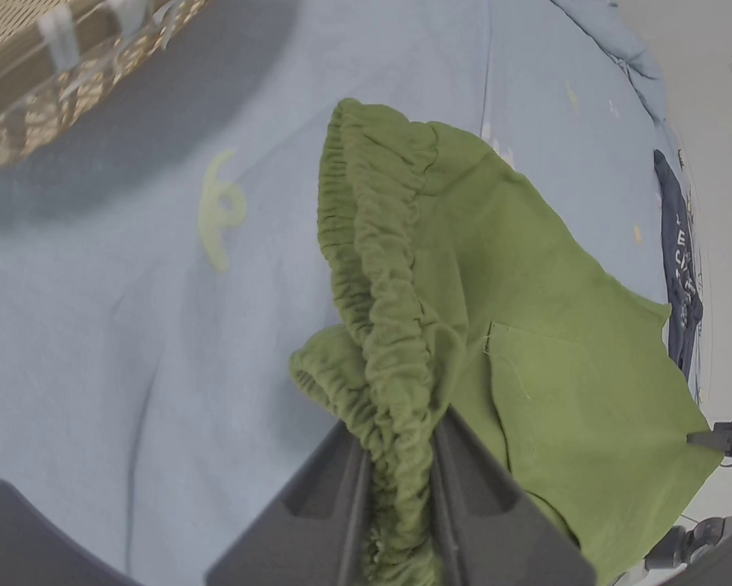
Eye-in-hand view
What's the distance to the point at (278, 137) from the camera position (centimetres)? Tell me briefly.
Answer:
The depth of the point at (278, 137) is 12.8 centimetres.
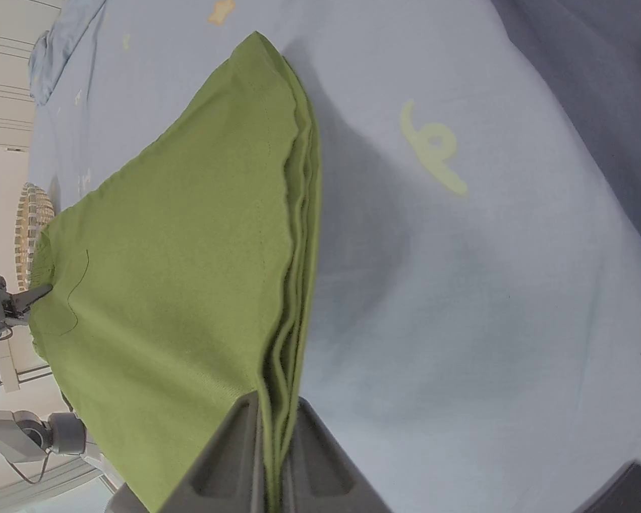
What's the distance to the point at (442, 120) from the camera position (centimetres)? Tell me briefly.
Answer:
The depth of the point at (442, 120) is 12.0 centimetres.
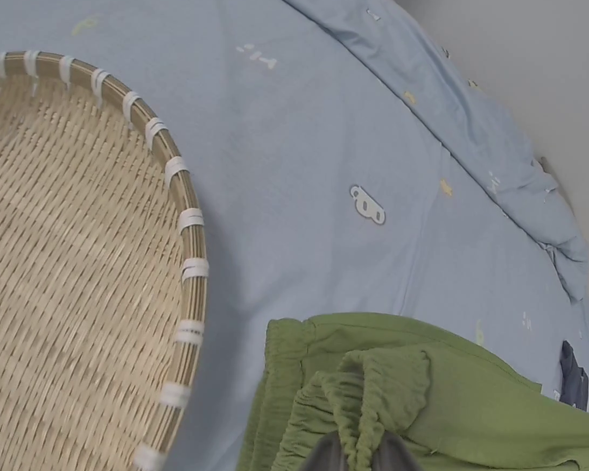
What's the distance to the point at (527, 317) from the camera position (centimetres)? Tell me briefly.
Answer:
The depth of the point at (527, 317) is 39.2 centimetres.
